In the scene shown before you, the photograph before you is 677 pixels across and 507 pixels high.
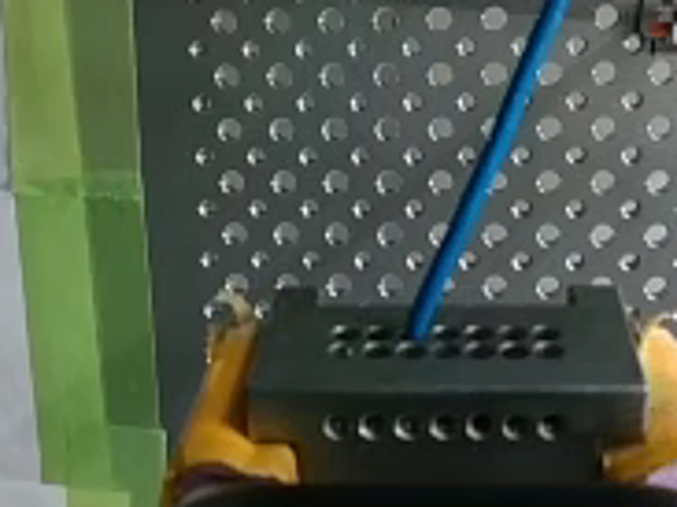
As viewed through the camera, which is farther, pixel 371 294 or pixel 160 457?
pixel 160 457

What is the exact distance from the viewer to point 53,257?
1.457ft

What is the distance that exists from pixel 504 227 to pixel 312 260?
7.5 cm

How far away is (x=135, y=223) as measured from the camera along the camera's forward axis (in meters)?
0.44

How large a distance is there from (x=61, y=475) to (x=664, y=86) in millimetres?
282

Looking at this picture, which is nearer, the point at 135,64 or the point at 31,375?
the point at 135,64

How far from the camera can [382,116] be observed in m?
0.41

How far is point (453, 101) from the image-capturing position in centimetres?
40.5

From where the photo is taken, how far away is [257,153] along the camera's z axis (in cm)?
42.5

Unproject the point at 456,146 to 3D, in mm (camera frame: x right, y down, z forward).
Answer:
(44, -40, 408)

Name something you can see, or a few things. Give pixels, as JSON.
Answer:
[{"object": "blue cable", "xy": [527, 90]}, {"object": "dark connector block", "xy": [445, 368]}]

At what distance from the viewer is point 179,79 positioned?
0.42 m

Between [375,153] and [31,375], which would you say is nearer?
[375,153]

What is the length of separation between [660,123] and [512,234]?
0.07 meters

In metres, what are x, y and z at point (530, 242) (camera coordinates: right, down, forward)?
(0.072, -0.004, 0.412)

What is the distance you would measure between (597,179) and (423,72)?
0.08 m

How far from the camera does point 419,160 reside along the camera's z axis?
412 mm

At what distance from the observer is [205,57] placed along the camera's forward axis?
417 millimetres
